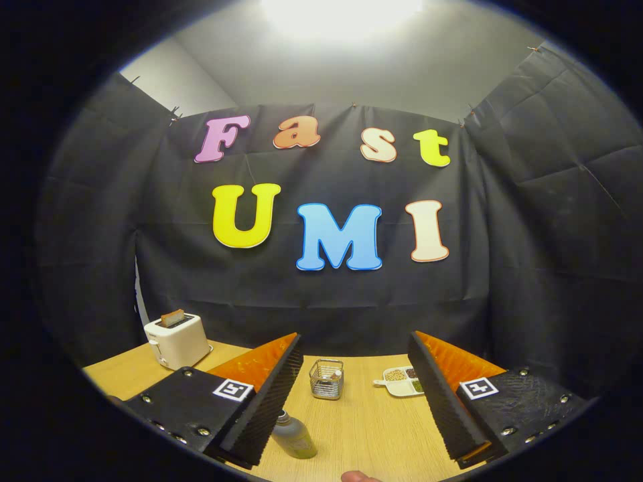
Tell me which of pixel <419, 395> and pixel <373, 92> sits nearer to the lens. Pixel <419, 395> is closer.
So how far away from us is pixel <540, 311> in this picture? It's roughly 40.3 cm from the lens.
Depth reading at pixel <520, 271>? It's 53.7 cm away.
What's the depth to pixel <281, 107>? Depth: 93.2 cm.
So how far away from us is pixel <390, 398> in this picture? The camera is 37.9 cm from pixel <390, 398>.
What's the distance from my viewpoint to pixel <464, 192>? Maybe 80.6 cm.
